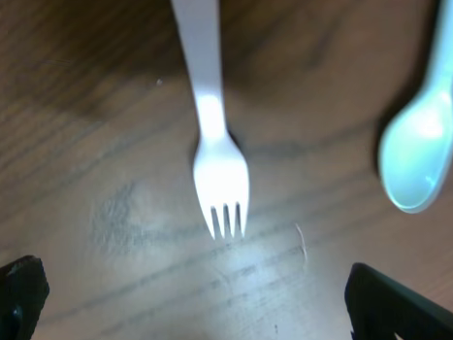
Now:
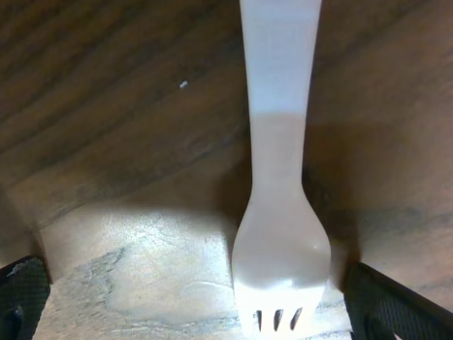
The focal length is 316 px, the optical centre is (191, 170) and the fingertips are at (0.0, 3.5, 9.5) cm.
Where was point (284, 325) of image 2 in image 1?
[233, 221]
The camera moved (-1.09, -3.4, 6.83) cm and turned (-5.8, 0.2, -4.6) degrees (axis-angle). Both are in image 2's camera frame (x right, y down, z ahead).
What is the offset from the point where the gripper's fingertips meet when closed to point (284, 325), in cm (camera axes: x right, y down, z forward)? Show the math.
In image 1: (233, 221)
Lens distortion: small
Without the rotation = (233, 221) rotated by (5.8, -0.2, 4.6) degrees = (228, 192)
Shift in y = 192 − 325 = -133 px
Pixels from centre = 192 − 170 = 22 px
Depth = (focal length × move down − pixels from centre × move ahead) / shift = (316 × (-3.4) − 22 × 6.83) / (-133) = (-1074.4 − 150.26) / (-133) = -1224.66 / (-133) = 9.2 cm
Right of the camera = (x − centre x) × depth / focal length = (284 − 191) × 9.2 / 316 = 2.7 cm
Down from the camera = (y − centre y) × depth / focal length = (325 − 170) × 9.2 / 316 = 4.5 cm
Offset = (right, down, depth) − fingertips = (2.7, 4.5, 9.2) − (0.0, 3.5, 9.5) = (2.7, 1.0, -0.3) cm
Between the fingers? maybe
